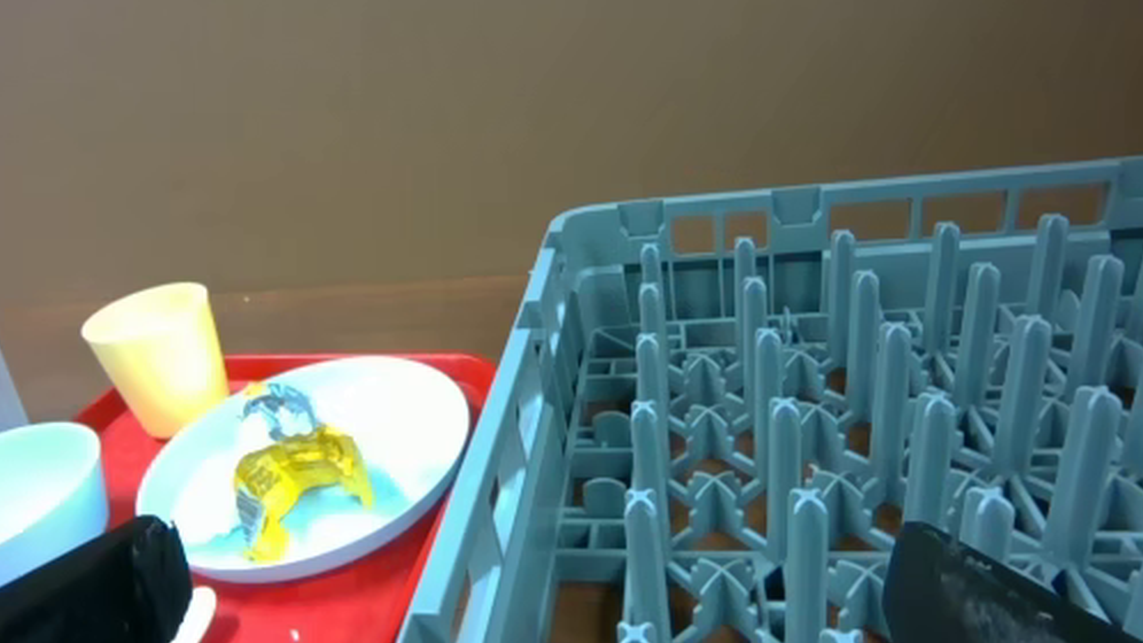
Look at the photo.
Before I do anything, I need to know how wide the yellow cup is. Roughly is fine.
67 millimeters
